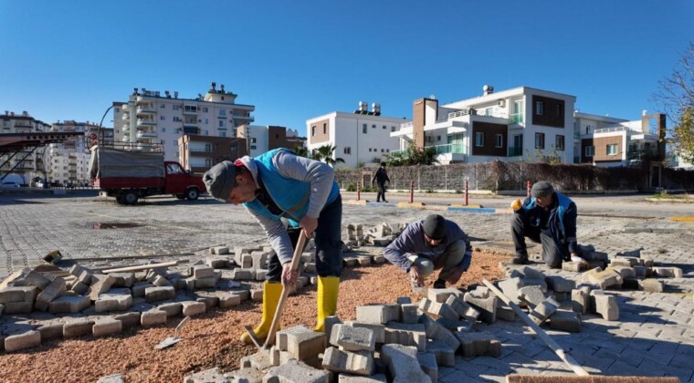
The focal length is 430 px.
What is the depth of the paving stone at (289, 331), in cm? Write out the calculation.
Endpoints: (278, 348), (303, 325)
Real size ≈ 21.4 cm
Size in the image = √((303 - 278)² + (348 - 325)²) = 34 px
Distance = focal length × real size / size in the image = 430 × 21.4 / 34 = 270.6 cm
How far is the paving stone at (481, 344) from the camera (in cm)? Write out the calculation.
Endpoints: (459, 346), (501, 346)
Real size ≈ 28.9 cm
Size in the image = 501 - 459 = 42 px
Distance = focal length × real size / size in the image = 430 × 28.9 / 42 = 295.9 cm
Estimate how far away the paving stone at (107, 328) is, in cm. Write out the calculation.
Endpoints: (92, 329), (122, 324)
Real size ≈ 24.6 cm
Size in the image = √((122 - 92)² + (329 - 324)²) = 30 px
Distance = focal length × real size / size in the image = 430 × 24.6 / 30 = 352.6 cm
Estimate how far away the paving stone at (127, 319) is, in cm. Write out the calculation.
Endpoints: (115, 318), (140, 313)
Real size ≈ 21.5 cm
Size in the image = √((140 - 115)² + (318 - 313)²) = 25 px
Distance = focal length × real size / size in the image = 430 × 21.5 / 25 = 369.8 cm
